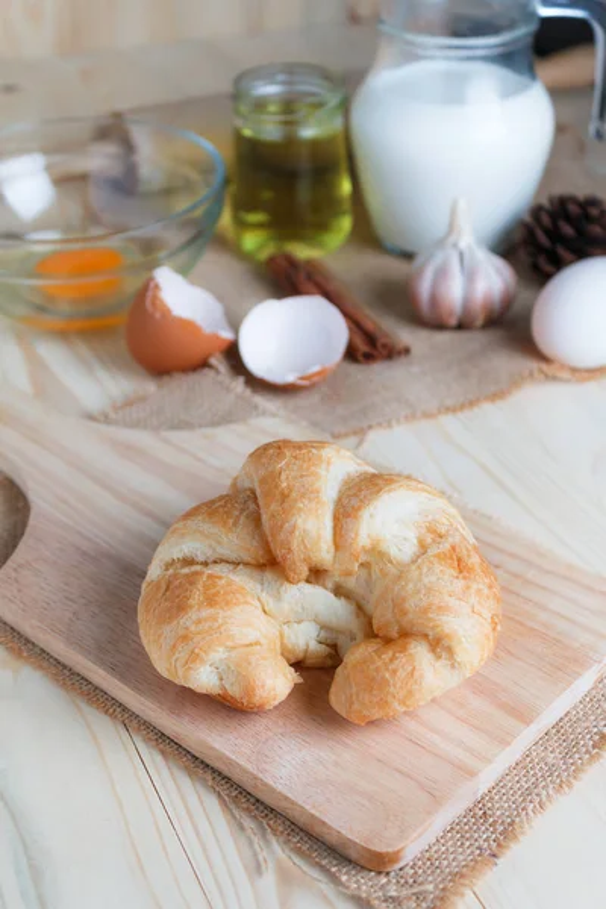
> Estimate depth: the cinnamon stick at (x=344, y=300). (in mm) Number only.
787
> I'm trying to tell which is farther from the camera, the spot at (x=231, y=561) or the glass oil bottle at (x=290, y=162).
glass oil bottle at (x=290, y=162)
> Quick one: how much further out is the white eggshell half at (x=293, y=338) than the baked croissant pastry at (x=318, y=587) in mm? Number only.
180
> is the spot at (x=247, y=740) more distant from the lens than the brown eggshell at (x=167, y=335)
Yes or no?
no
